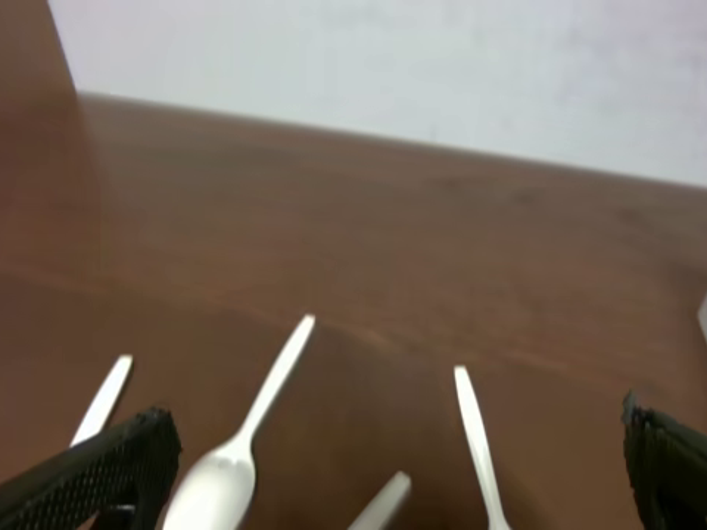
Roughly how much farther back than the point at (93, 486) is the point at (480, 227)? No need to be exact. 382 mm
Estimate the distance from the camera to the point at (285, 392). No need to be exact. 298 mm
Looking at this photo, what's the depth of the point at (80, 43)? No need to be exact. 634 mm
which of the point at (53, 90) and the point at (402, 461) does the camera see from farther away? the point at (53, 90)
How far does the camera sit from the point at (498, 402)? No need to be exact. 295 mm
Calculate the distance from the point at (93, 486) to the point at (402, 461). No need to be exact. 214 mm
